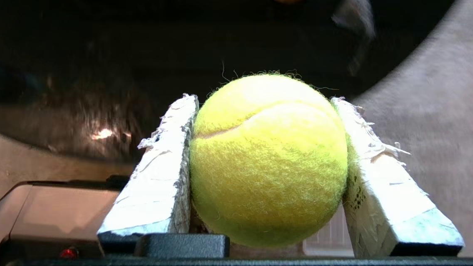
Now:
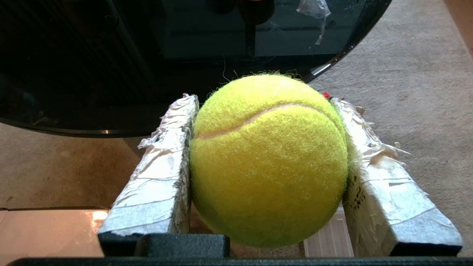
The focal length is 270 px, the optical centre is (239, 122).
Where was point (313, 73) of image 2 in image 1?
hidden
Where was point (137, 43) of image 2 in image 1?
[144, 49]
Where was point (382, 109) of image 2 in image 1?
[405, 84]
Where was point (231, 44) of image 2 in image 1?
[251, 59]
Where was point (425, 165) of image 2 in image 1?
[435, 150]
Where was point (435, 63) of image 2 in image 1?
out of view
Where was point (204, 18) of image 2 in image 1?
[221, 19]
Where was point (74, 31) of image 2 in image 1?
[71, 27]
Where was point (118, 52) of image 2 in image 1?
[124, 60]
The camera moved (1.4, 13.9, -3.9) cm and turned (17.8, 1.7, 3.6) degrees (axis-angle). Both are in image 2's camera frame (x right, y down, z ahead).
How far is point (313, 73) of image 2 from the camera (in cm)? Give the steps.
Same point in image 1: hidden, so can't triangulate
Estimated depth ≈ 35.5 cm
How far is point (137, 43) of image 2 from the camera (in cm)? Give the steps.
Same point in image 1: (144, 49)
Lens distortion: small
Corrected for the turn = (144, 49) rotated by (-17.8, -1.7, -3.6) degrees = (136, 140)
Shift in y = 140 − 43 = 97 px
Pixels from centre = 140 − 122 = 18 px
Depth = (focal length × move down − pixels from centre × move ahead) ÷ shift = (270 × 13.9 − 18 × (-3.9)) ÷ 97 = (3753 − (-70.2)) ÷ 97 = 3823.2 ÷ 97 = 39.4 cm
